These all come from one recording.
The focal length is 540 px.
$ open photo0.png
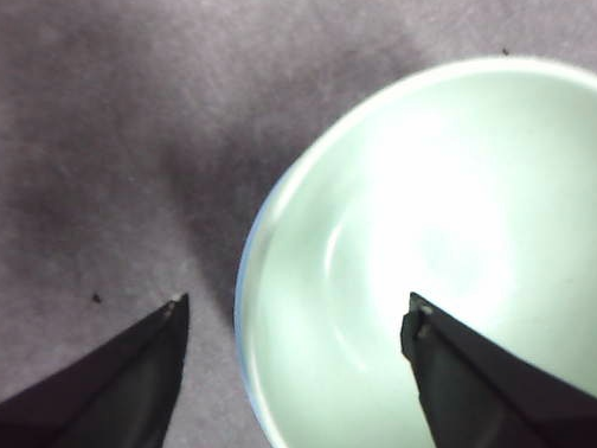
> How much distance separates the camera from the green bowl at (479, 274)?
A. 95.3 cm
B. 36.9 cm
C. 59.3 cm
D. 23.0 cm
D.
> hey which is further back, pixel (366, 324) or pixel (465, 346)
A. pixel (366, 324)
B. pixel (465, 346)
A.
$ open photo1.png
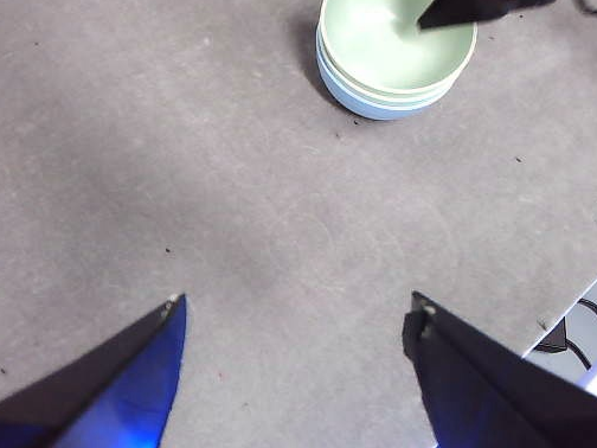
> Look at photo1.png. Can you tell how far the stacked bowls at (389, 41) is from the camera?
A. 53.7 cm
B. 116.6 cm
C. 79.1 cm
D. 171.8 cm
A.
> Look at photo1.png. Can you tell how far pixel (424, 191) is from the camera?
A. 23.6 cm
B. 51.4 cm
B.
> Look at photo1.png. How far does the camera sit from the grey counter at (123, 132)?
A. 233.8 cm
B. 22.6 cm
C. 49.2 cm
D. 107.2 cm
C.
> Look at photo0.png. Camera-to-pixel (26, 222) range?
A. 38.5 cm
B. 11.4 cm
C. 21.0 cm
C.
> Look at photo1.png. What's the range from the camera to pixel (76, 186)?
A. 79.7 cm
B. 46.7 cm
B.
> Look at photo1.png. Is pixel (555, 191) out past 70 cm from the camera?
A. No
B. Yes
A.
